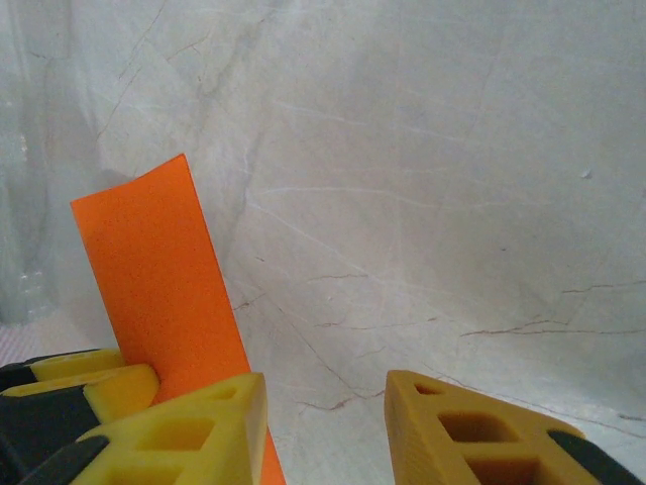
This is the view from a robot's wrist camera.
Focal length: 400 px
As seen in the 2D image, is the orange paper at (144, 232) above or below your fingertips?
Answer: above
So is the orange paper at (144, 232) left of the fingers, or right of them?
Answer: left
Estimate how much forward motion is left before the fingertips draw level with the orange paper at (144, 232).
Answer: ~0.104 m
